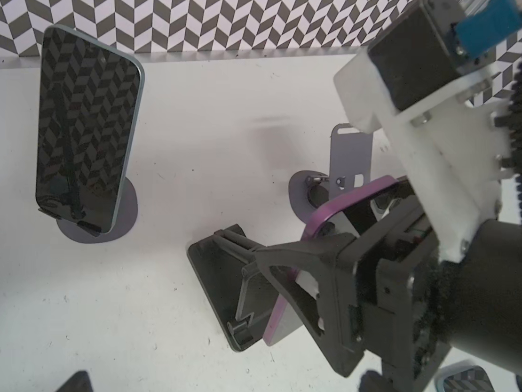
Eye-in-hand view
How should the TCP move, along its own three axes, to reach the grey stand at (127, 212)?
99 mm left, 75 mm down, 248 mm forward
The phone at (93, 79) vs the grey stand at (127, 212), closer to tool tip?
The phone
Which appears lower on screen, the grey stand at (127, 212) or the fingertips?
The fingertips
